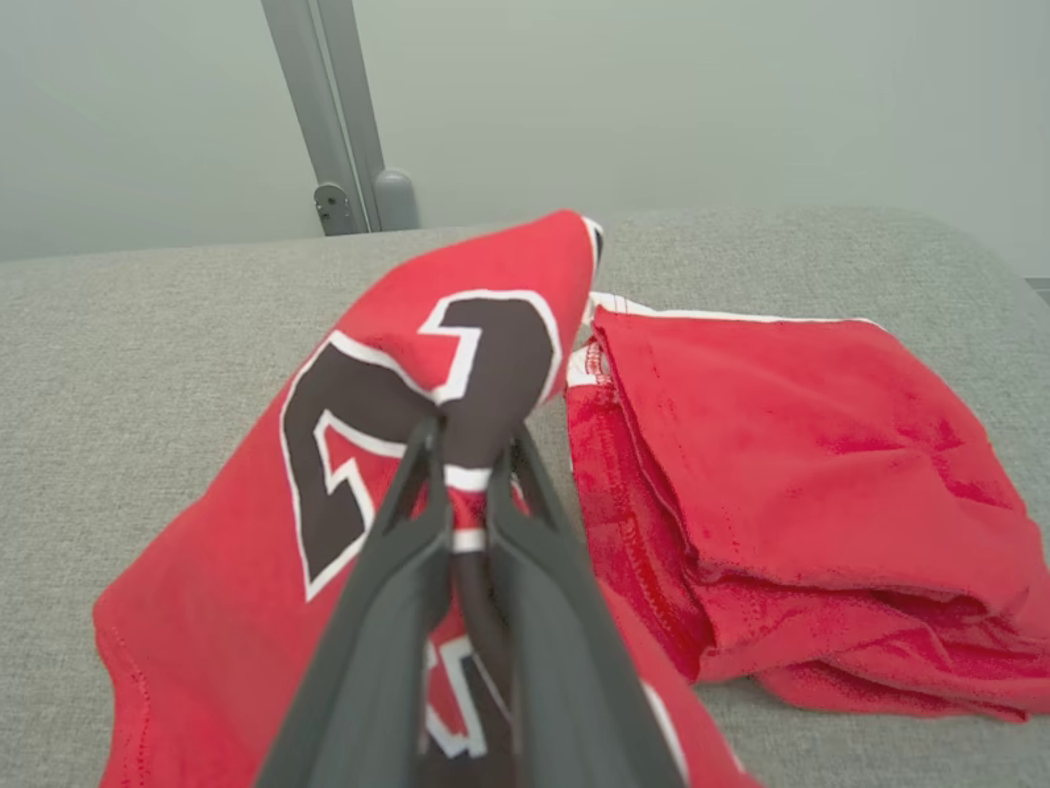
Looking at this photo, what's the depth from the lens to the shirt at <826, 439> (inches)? 9.2 in
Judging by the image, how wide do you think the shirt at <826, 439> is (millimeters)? 150 mm
